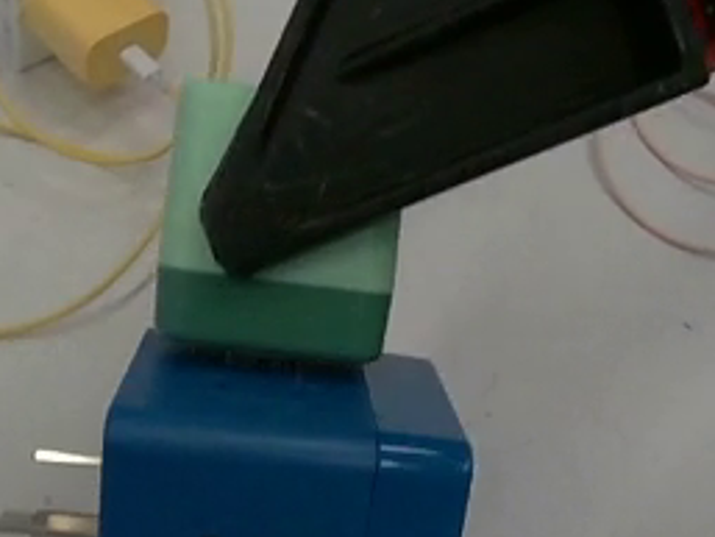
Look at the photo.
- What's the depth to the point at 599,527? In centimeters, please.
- ~41.2 cm.
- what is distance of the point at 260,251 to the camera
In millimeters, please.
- ~178 mm.
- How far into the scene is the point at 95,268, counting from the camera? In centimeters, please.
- ~43.2 cm.
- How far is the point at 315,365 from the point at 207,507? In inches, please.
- ~1.6 in.
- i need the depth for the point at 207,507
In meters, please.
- ~0.163 m.
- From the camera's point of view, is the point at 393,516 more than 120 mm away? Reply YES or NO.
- YES.
